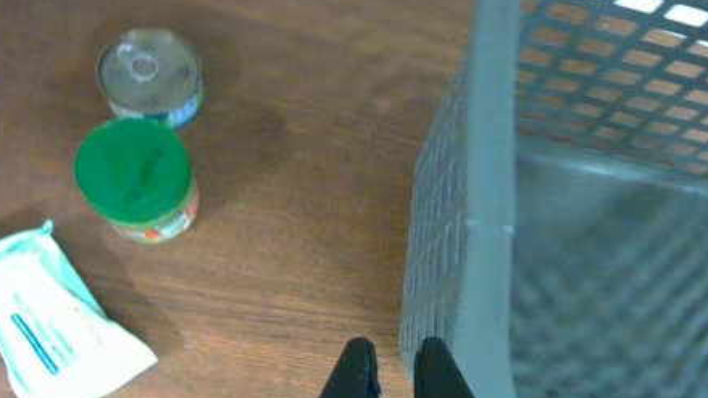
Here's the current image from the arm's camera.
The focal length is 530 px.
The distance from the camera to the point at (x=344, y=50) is 19.6 in.
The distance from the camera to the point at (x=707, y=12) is 11.4 in.
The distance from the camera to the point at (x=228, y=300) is 16.3 in.
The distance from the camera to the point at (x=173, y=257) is 16.5 in.
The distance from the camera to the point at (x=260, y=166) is 17.7 in.
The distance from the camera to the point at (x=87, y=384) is 14.2 in.
